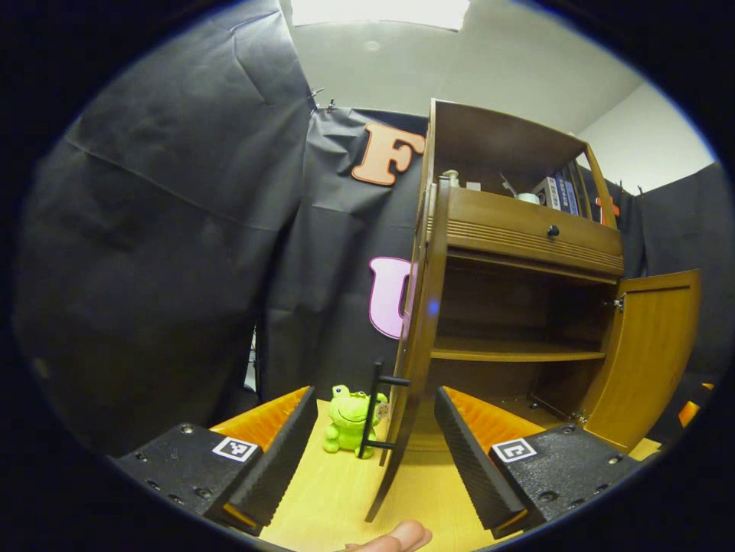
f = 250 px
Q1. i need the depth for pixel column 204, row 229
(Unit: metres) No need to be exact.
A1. Approximately 0.37 m.

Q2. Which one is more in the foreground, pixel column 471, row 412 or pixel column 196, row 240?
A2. Pixel column 471, row 412.

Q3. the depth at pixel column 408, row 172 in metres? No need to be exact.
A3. Approximately 0.83 m.

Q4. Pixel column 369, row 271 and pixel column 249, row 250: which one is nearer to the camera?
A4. Pixel column 249, row 250.

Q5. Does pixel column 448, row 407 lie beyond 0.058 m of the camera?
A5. Yes.

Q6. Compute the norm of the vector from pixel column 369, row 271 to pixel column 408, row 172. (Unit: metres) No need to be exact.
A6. Approximately 0.45 m.

